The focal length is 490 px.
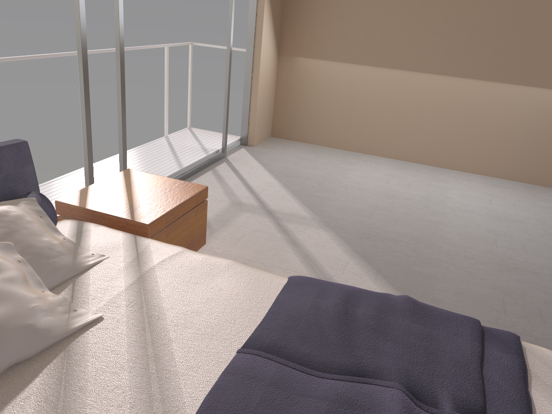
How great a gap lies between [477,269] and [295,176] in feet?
6.76

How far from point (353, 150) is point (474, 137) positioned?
1.37 m

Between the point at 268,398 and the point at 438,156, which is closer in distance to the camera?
the point at 268,398

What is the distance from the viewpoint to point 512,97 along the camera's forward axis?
206 inches

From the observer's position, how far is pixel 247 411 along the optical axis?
133 cm

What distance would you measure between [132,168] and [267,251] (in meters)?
1.80

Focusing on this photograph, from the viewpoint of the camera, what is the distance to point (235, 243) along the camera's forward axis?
3.51 metres

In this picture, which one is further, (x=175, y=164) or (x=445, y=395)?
(x=175, y=164)

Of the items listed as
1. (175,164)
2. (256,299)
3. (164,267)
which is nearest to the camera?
(256,299)

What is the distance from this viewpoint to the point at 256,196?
173 inches

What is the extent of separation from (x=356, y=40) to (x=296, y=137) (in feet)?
4.48

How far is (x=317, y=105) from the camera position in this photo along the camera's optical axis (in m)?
5.98

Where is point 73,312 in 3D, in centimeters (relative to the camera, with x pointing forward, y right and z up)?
(166, -68, -35)

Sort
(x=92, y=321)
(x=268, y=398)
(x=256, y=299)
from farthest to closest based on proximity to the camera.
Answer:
(x=256, y=299)
(x=92, y=321)
(x=268, y=398)

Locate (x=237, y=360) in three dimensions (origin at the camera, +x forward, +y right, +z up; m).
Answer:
(1.53, -0.12, -0.47)

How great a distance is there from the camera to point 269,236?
366 centimetres

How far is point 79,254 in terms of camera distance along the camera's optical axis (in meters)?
2.00

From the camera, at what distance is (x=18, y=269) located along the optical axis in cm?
165

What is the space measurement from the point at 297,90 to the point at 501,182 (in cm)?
255

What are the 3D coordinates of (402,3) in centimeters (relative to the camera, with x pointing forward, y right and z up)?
(529, 135, 218)

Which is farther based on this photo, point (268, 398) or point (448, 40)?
point (448, 40)

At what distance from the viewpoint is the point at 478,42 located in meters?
5.17

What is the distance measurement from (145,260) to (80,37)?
1.66m
